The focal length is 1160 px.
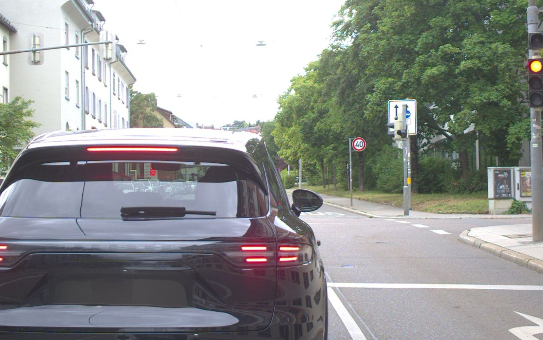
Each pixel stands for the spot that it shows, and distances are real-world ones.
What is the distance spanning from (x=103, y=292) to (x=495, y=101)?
35831 mm

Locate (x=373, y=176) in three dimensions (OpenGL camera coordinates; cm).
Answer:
(664, -46, -7579)

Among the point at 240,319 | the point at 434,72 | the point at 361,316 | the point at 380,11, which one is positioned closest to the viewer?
the point at 240,319

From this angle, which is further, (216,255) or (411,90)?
(411,90)

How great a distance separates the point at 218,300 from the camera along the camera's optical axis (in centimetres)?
530

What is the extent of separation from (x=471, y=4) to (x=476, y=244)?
21821 mm

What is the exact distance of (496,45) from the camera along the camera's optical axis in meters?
41.1

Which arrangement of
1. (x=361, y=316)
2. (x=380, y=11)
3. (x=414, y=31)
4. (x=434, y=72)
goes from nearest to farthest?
1. (x=361, y=316)
2. (x=434, y=72)
3. (x=414, y=31)
4. (x=380, y=11)

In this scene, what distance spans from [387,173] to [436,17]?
90.7ft

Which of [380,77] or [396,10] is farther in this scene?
[380,77]

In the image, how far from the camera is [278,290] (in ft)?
18.0

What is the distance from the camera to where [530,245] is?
63.0 ft

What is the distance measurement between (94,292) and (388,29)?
48.6 meters

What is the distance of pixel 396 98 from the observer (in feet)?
144

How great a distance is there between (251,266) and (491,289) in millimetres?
9025

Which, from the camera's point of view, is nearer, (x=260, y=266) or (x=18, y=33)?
(x=260, y=266)

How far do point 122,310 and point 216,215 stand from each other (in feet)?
2.07

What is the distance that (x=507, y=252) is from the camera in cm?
1848

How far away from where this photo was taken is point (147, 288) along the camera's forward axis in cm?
535

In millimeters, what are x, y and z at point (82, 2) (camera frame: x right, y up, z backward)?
(-11226, 9908, -69137)

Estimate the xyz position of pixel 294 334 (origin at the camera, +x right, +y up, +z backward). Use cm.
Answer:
(11, -75, -537)

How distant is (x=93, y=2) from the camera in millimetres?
79569

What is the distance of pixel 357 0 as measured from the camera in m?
53.8
